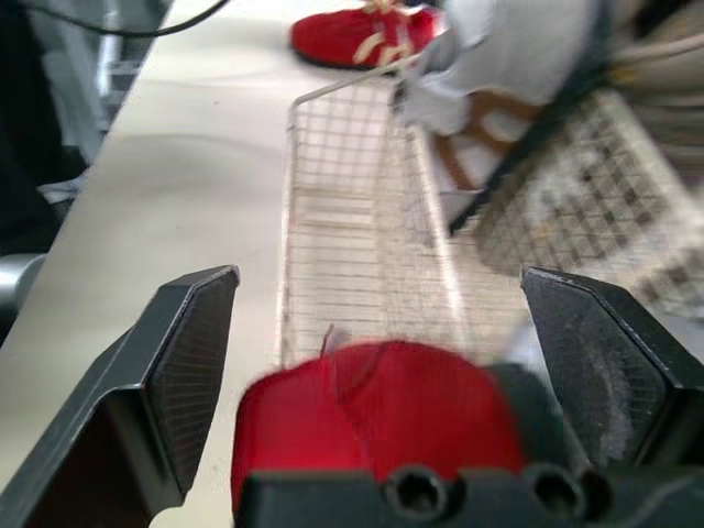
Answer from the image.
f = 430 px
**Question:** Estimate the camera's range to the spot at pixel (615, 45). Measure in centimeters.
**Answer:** 17.0 cm

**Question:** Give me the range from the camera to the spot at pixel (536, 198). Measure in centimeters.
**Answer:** 24.7 cm

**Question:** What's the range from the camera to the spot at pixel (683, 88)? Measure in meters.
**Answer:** 0.159 m

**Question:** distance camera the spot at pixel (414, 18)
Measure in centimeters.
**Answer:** 45.9 cm

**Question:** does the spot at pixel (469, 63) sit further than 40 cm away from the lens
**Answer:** No

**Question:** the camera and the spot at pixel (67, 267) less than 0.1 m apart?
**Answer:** No

